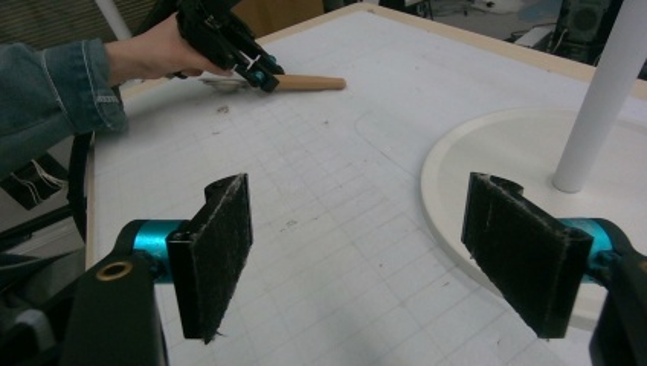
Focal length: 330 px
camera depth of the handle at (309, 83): 0.426 m
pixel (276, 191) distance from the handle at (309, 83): 0.180 m
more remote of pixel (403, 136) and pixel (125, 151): pixel (125, 151)
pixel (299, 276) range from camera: 0.240 m
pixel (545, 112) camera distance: 0.306 m
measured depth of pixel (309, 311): 0.220 m
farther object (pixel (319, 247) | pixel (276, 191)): pixel (276, 191)
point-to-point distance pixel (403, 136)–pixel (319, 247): 0.152 m
